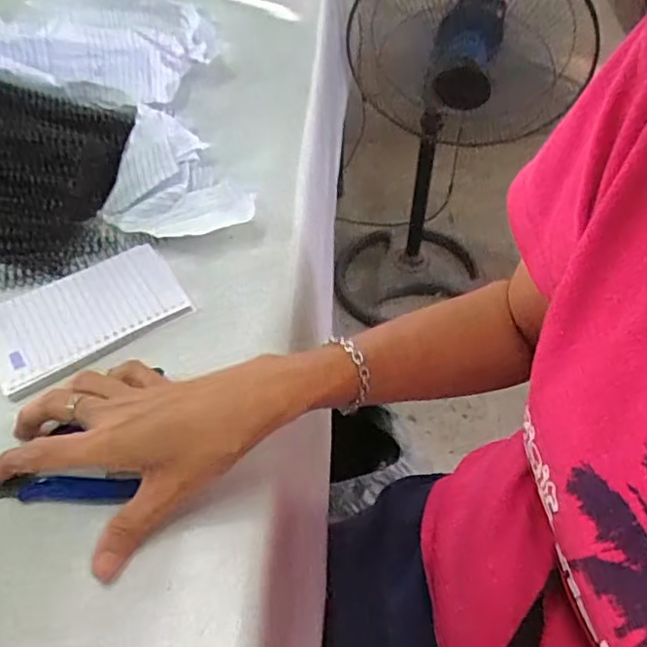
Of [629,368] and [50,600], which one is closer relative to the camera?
[629,368]

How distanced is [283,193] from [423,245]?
931 mm

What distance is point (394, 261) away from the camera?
4.854 ft

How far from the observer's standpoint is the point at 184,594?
1.058 ft

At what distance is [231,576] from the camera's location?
13.01 inches

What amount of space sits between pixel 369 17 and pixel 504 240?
2.512ft

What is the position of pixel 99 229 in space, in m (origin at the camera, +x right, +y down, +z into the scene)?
(-0.183, -0.077, 0.501)

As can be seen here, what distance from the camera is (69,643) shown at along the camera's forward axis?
311mm

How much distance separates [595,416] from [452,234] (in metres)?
1.23

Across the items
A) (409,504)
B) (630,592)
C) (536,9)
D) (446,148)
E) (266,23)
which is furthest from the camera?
(446,148)

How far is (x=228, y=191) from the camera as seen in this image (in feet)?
1.72

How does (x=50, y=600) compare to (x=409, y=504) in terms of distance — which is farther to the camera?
(x=409, y=504)

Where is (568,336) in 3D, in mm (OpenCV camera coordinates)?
(120, 6, 288)

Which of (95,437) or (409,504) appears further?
(409,504)

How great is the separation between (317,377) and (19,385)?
0.691 ft

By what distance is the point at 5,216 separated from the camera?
0.48m

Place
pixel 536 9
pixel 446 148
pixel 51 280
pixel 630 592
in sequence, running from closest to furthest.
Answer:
pixel 630 592 → pixel 51 280 → pixel 536 9 → pixel 446 148

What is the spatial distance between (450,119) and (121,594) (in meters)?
1.01

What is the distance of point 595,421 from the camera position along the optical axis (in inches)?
10.77

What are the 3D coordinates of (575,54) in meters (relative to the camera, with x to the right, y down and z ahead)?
(0.386, -0.411, 0.896)

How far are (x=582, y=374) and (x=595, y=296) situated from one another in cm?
4.0

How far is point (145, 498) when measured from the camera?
33.0cm

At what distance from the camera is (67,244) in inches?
18.96
